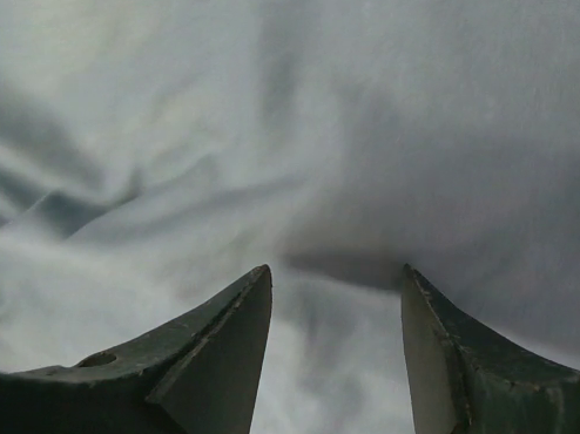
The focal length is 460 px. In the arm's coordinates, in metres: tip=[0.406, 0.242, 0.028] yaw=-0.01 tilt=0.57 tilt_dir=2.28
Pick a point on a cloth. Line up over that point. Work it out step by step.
Cloth: at (484, 115)
Going straight down, the gripper lands at: (350, 259)
Offset right in the picture ≈ 0.038 m
Offset up in the picture ≈ 0.053 m
Picture right, in the arm's axes = (cos(yaw), sin(yaw)) = (cos(-0.01), sin(-0.01)) = (1.000, -0.010)
Picture up, in the arm's axes = (-sin(yaw), cos(yaw)) = (0.010, 1.000)
Move = offset right × picture right + offset up × picture up = 0.038 × (1.000, -0.010) + 0.053 × (0.010, 1.000) = (0.039, 0.053) m
Target = tip + move = (0.406, 0.242) + (0.039, 0.053) = (0.445, 0.295) m
Distance to move = √(0.039² + 0.053²) = 0.066 m
Lined up before moving (within 0.02 m)? 0.066 ≥ 0.02, so no
